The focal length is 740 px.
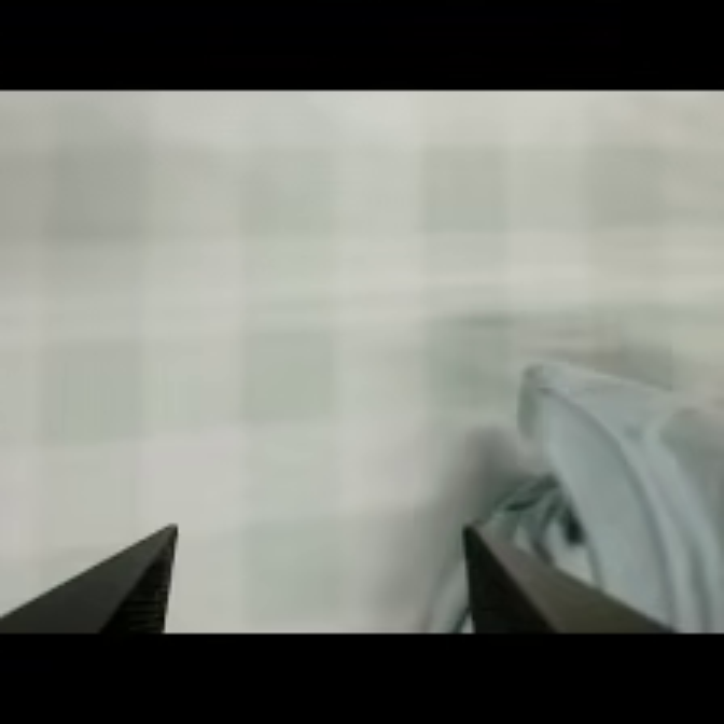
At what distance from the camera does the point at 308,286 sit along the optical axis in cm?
33.3

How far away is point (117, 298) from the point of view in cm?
31.3

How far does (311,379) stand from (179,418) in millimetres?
60

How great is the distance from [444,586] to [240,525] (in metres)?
0.091

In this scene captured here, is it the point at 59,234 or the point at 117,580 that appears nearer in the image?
the point at 117,580

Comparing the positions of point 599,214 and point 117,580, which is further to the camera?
point 599,214

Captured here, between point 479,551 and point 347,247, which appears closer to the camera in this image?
point 479,551

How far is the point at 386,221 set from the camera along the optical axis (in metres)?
0.341

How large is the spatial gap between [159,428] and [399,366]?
10.8cm

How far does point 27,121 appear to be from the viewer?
316 millimetres

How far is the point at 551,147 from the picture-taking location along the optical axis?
362 mm

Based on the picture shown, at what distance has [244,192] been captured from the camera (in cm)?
33.3

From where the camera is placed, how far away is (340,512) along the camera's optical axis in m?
0.316

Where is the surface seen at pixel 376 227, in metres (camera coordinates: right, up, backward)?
(0.028, 0.080, -0.339)

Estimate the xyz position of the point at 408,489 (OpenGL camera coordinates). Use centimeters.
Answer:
(4.1, -3.8, -32.3)

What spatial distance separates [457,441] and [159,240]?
15.7 cm

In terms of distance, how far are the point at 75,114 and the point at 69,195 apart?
3.5 cm

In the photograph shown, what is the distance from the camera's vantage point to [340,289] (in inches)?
13.09

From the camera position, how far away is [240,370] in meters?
0.320

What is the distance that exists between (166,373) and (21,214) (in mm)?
92

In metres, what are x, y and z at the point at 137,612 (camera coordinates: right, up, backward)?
(-0.039, -0.047, -0.164)
